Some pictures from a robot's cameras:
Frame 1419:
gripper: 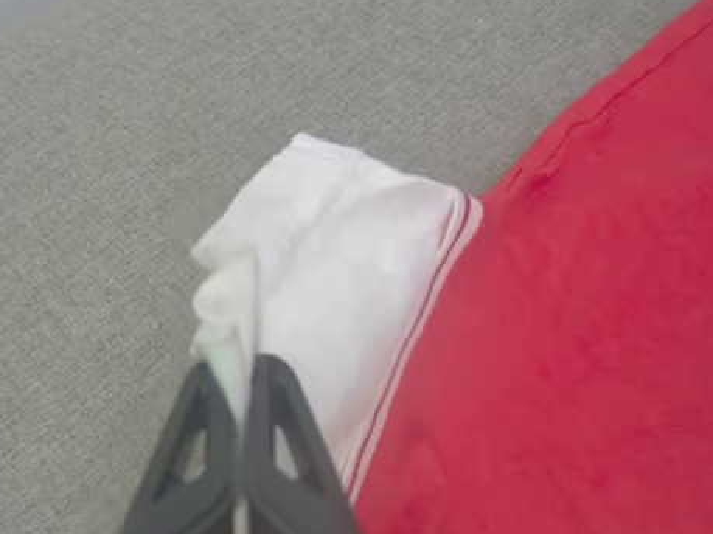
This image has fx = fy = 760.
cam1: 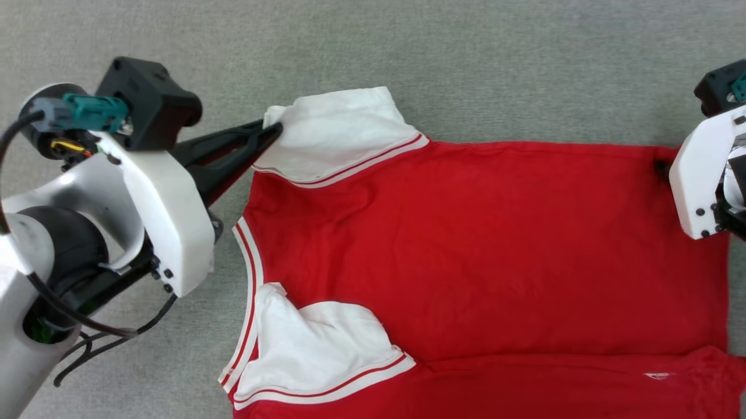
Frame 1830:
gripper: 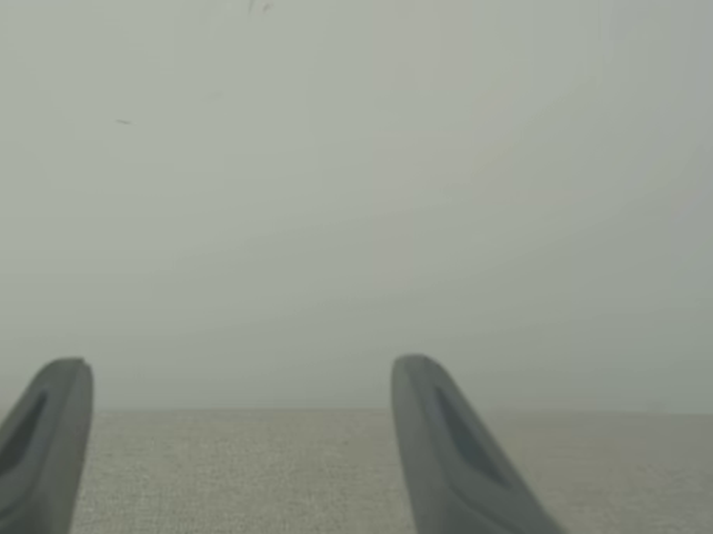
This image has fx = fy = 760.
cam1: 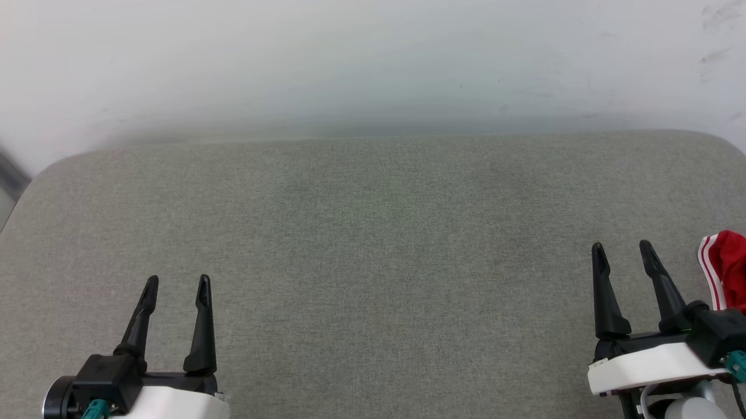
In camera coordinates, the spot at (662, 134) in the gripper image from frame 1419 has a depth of 32.2 centimetres.
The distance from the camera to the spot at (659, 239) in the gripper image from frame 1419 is 29.7 centimetres.
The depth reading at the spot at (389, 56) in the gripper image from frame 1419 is 33.8 centimetres.
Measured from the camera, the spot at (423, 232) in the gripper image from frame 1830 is 67.8 centimetres away.
